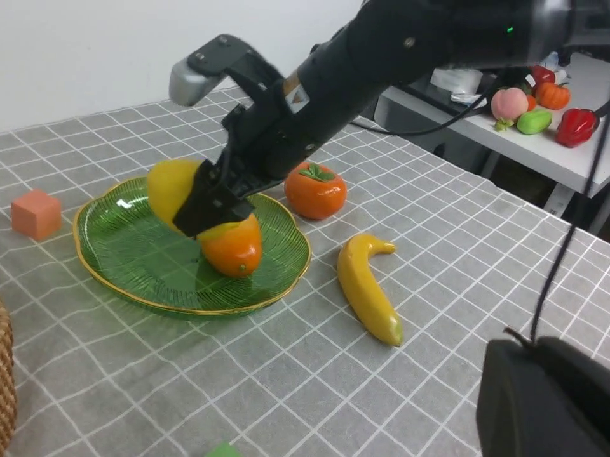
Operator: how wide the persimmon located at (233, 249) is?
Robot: 6.1 cm.
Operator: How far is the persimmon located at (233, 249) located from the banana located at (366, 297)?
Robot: 15.1 cm.
